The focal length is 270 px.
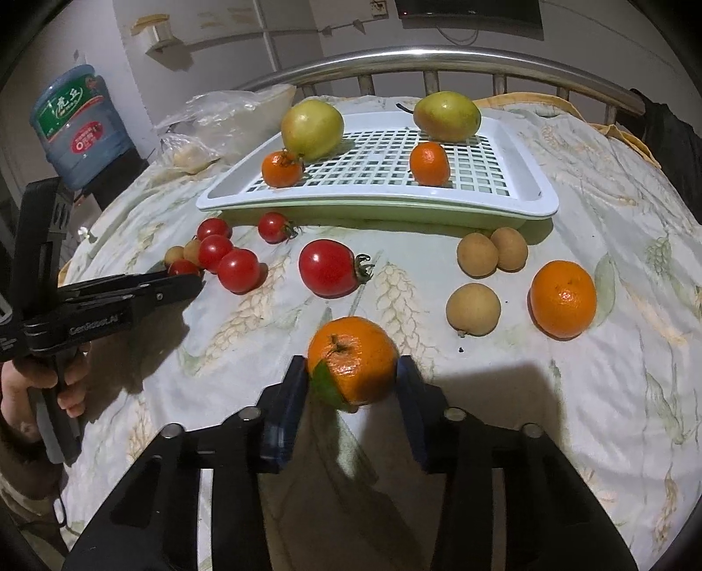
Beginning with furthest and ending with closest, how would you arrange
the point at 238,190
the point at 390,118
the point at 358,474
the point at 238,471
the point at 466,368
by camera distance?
the point at 390,118 > the point at 238,190 > the point at 466,368 > the point at 358,474 > the point at 238,471

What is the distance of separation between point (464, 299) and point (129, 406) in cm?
21.9

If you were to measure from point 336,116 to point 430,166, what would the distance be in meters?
0.141

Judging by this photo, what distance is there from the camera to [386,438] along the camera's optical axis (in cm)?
10.3

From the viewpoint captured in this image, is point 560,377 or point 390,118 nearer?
point 560,377

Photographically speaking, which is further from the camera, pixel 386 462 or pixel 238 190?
pixel 238 190

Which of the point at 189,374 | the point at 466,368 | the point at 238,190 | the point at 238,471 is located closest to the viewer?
the point at 238,471

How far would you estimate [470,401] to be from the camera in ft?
0.344

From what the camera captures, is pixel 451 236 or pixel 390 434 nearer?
pixel 390 434

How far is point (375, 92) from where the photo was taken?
1.556ft

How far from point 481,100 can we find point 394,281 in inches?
19.76

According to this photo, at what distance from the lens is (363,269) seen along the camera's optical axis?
16.3 cm

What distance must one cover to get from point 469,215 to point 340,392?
0.131m

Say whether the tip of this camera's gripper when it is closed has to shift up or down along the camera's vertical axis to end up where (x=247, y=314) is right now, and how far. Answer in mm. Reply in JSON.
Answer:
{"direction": "up", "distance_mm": 23}

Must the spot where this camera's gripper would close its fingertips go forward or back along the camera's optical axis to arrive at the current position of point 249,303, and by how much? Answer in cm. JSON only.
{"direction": "forward", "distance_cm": 3.8}

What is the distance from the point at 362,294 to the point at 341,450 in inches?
3.40

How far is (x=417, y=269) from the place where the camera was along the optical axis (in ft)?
0.529

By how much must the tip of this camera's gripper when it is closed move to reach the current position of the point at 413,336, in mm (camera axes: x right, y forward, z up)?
(32, 3, 15)

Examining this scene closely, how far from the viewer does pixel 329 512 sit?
8.5 cm

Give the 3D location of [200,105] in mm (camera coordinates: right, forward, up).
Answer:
(-209, 269, 266)

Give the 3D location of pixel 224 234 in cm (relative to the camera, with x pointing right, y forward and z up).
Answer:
(-11.1, 22.2, 5.4)

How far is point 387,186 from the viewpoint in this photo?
16.3 cm

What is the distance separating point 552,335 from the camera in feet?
0.369

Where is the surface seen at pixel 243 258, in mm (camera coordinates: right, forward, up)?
(-69, 168, 23)

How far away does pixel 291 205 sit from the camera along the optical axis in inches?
7.29

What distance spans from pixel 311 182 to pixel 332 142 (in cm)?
6.2

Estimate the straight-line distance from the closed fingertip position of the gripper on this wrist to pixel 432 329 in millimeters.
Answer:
46
